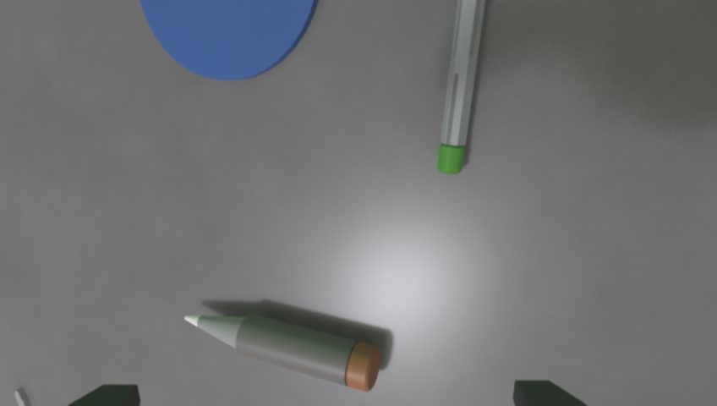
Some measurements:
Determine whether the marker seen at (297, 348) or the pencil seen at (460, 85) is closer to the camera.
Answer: Looks like the pencil.
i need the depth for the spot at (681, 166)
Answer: Close to 15.5cm.
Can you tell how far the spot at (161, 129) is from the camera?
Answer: I'd say 22.7cm.
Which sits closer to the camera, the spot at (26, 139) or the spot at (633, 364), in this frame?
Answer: It looks like the spot at (633, 364) is nearer.
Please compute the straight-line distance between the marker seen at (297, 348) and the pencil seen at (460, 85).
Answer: approx 12.6cm
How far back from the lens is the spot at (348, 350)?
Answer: Looks like 20.0cm.
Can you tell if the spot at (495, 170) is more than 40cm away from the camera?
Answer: Nope.
